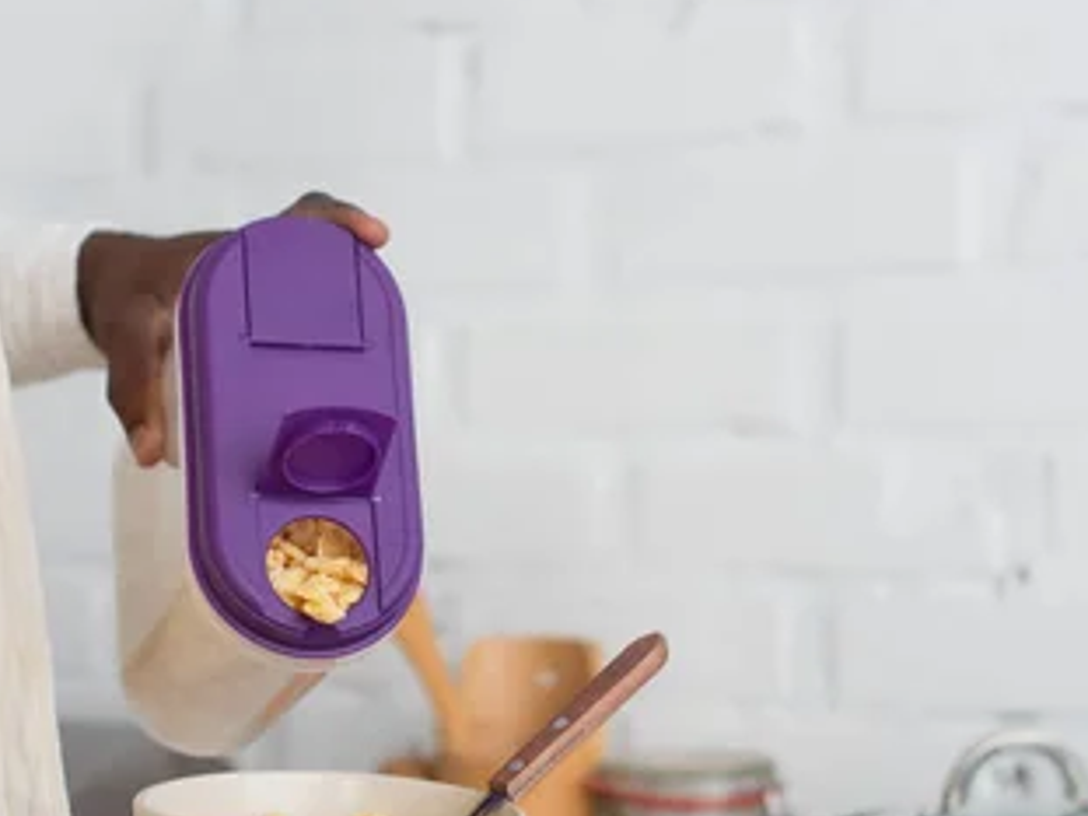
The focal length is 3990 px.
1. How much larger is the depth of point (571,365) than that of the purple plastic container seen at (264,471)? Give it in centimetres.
66 centimetres
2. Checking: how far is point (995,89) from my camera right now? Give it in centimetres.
208 centimetres
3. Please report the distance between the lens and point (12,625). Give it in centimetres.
169 centimetres
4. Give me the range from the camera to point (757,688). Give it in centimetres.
217 centimetres
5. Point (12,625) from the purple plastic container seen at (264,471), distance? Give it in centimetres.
19 centimetres
